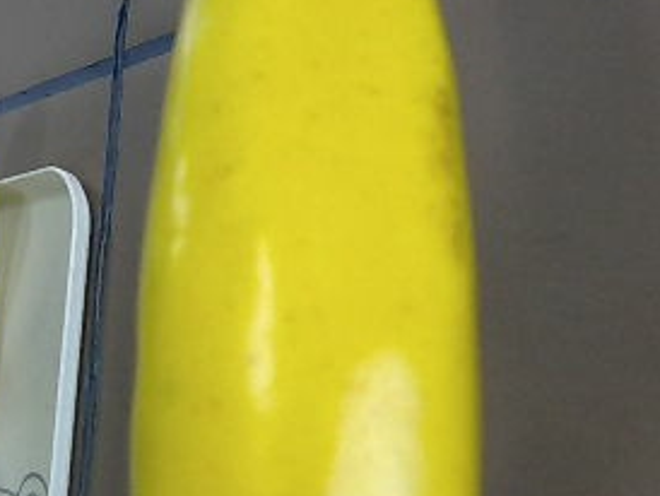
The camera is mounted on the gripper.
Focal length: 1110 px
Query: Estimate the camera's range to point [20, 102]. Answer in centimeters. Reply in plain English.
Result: The camera is 63.4 centimeters from point [20, 102].
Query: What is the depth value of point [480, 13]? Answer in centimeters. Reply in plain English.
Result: Looks like 39.0 centimeters.
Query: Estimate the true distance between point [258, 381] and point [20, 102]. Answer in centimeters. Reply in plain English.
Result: 54.2 centimeters
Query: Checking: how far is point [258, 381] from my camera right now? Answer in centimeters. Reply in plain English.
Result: 12.9 centimeters.
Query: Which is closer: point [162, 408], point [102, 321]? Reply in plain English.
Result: Point [162, 408] is closest.
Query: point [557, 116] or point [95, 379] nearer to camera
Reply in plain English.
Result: Point [557, 116] is closer to the camera.
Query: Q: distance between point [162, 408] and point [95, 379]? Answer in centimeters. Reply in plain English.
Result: My estimate is 41.2 centimeters.
